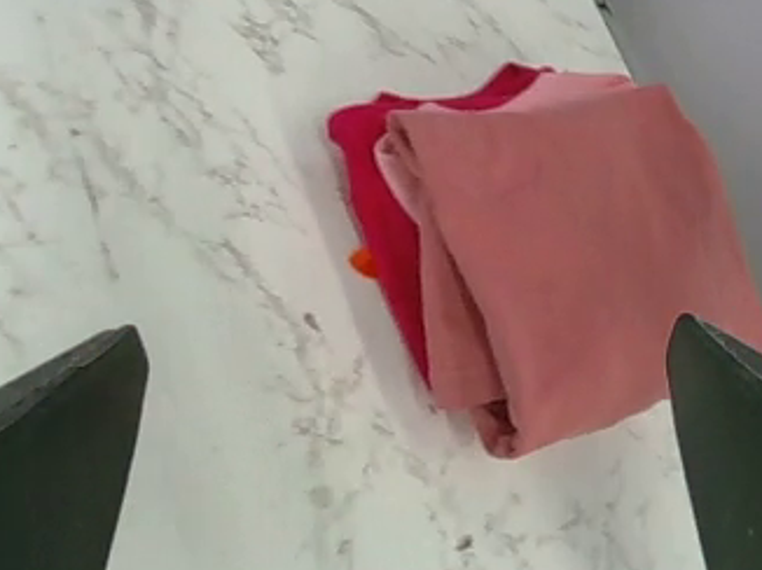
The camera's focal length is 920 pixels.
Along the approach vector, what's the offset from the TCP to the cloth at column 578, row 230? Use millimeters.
approx. 285 millimeters
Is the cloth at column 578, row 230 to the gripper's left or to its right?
right
